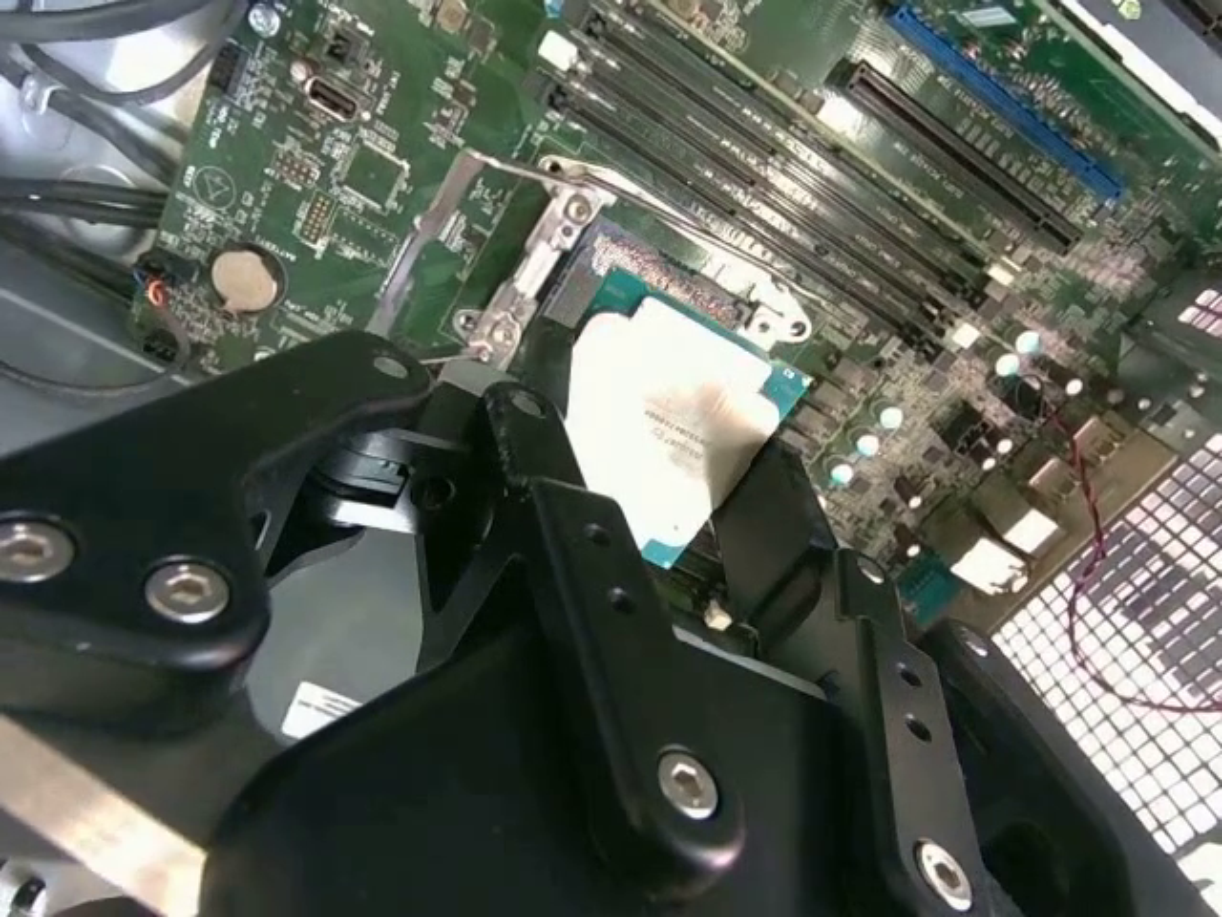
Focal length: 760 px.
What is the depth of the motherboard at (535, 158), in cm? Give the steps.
Actual size ~ 29.7 cm
Opposite edges: (215, 66), (1121, 328)
Size in pixels = sqrt((1121 - 215)**2 + (328 - 66)**2) = 943 px
Distance = focal length * actual size / size in pixels = 760 * 29.7 / 943 = 23.9 cm
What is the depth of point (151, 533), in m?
0.063
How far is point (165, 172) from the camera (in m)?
0.238
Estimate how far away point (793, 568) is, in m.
0.127
